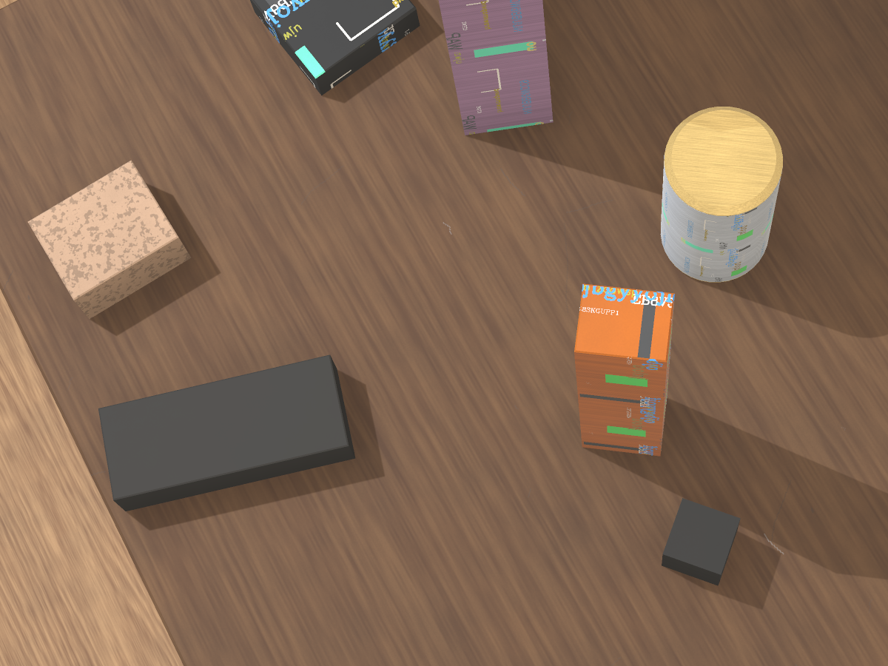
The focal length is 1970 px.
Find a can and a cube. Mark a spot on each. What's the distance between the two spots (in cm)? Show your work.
Can: pixel (719, 193), depth: about 109.2 cm
Cube: pixel (700, 542), depth: about 112.3 cm
Gap in the image plane: about 19.7 cm
Depth gap = 112.3 - 109.2 = 3.1 cm
Straight-line distance = sqrt(gap in the image plane^2 + depth gap^2) = sqrt(19.7^2 + 3.1^2) = 19.9 cm
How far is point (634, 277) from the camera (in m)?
1.211
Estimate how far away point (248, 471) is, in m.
1.166
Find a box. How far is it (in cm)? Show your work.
Pixel: (226, 434)
Opposite edges: (106, 461), (344, 406)
Size in the image = sqrt((344 - 106)^2 + (461 - 406)^2) = 244 px
Physical size: about 14.5 cm
Distance from the camera = focal length * physical size / size in the image = 1970 * 14.5 / 244 = 117.1 cm
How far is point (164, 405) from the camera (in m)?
1.178
